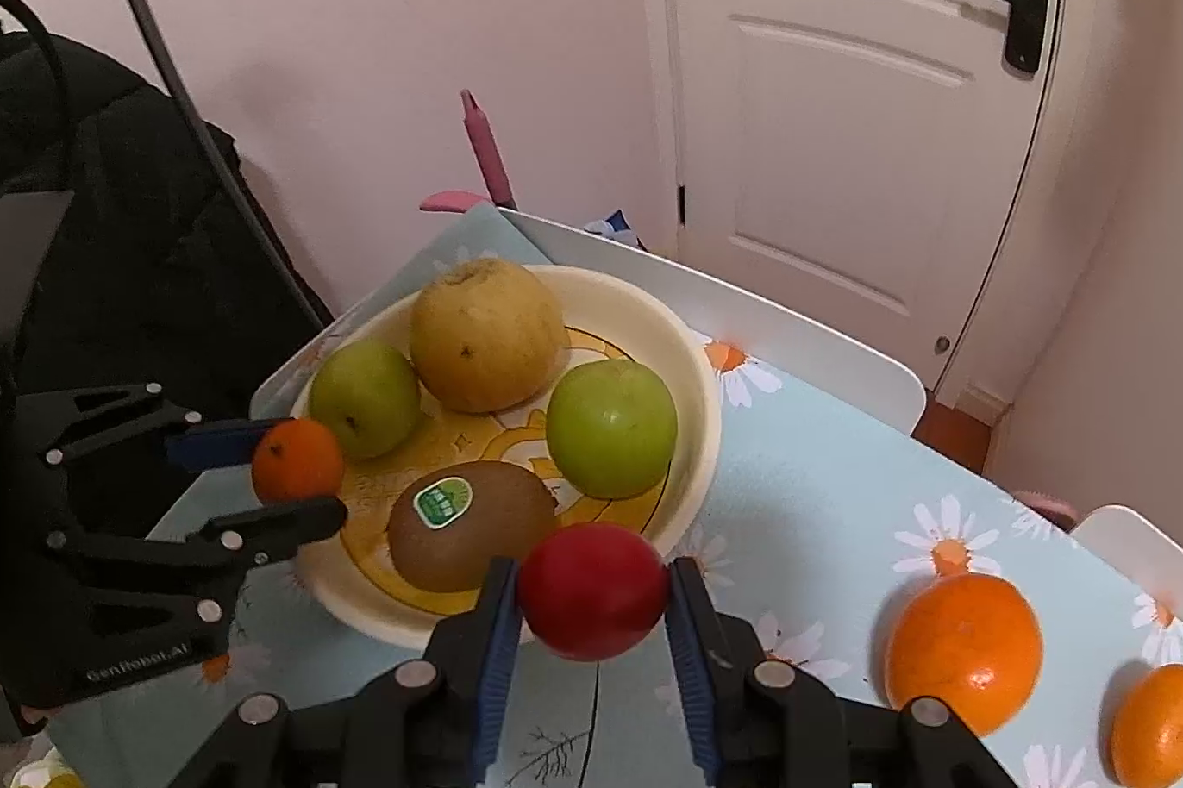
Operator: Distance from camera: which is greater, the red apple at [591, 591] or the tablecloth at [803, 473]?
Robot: The tablecloth.
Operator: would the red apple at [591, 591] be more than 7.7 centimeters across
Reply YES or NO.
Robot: NO.
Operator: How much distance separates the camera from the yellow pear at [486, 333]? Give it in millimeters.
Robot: 204 millimeters.
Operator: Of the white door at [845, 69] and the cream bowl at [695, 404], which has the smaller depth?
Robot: The cream bowl.
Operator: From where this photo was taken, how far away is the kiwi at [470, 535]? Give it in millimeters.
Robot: 167 millimeters.
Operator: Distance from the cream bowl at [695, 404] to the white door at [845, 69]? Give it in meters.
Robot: 0.924 meters.
